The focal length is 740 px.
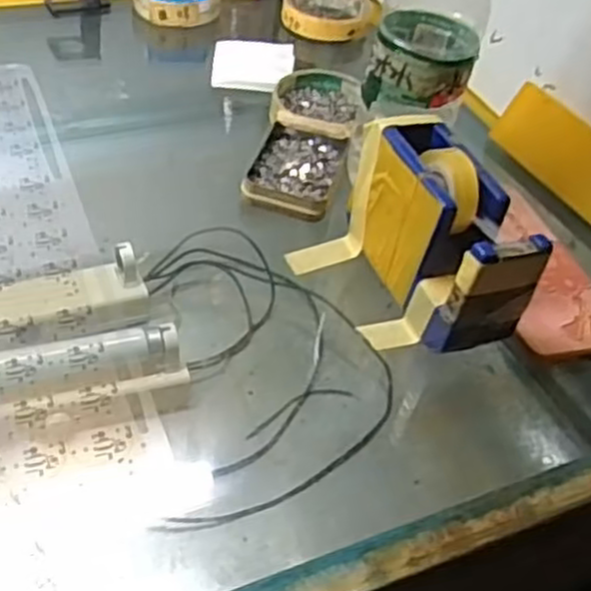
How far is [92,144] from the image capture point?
83.9 cm

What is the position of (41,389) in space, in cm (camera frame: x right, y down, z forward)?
(-13.4, 4.9, 37.5)

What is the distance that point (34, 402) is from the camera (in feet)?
1.21

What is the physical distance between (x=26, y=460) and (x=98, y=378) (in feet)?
0.20

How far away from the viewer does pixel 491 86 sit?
26.26 inches

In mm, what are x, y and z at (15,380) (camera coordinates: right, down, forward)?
(-148, 45, 376)

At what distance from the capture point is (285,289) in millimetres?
709

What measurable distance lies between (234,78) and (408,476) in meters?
0.36

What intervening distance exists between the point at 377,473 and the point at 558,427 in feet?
0.55

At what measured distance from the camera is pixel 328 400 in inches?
24.59

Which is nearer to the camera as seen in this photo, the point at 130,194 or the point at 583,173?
the point at 583,173

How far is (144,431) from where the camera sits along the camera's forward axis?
0.37 metres

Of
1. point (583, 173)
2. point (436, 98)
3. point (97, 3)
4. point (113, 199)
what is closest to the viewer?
point (436, 98)

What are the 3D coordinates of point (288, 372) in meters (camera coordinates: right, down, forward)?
(-0.008, 0.068, 0.641)

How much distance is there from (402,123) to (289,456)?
266 mm

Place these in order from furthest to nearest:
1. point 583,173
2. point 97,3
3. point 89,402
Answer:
point 97,3 → point 583,173 → point 89,402

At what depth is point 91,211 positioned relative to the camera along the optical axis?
84.1 centimetres

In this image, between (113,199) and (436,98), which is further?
(113,199)

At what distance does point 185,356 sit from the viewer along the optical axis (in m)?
0.64

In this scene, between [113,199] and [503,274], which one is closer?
[503,274]

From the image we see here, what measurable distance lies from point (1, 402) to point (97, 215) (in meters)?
0.51

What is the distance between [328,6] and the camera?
0.78 m

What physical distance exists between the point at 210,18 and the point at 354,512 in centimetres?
47.2
